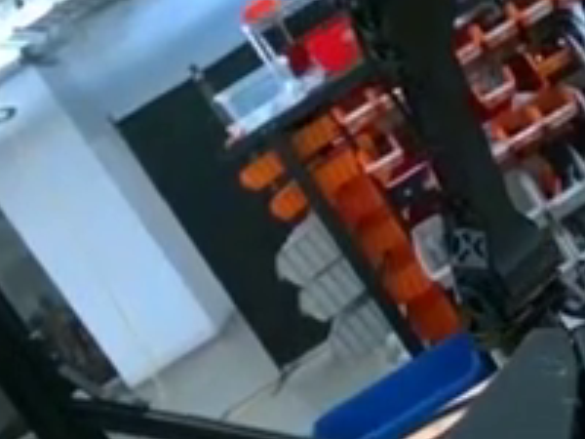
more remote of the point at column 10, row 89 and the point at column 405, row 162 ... The point at column 10, row 89
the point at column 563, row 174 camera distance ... 8 feet
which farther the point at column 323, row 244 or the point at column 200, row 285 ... The point at column 200, row 285
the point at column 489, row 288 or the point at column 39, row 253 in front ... The point at column 489, row 288
